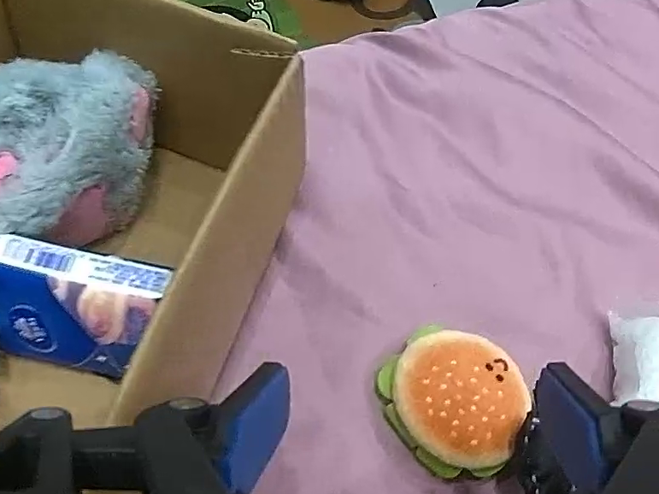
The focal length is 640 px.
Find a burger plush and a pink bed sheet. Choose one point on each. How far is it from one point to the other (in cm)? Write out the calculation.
Burger plush: pixel (454, 396), depth ≈ 22.5 cm
Pink bed sheet: pixel (520, 173), depth ≈ 31.4 cm
Difference across the image ≈ 9.6 cm
Depth difference = 31.4 − 22.5 = 8.9 cm
Straight-line distance = √(difference across the image² + depth difference²) = √(9.6² + 8.9²) = 13.1 cm
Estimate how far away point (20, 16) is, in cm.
22.3
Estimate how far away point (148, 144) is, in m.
0.242
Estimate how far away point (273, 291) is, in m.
0.263
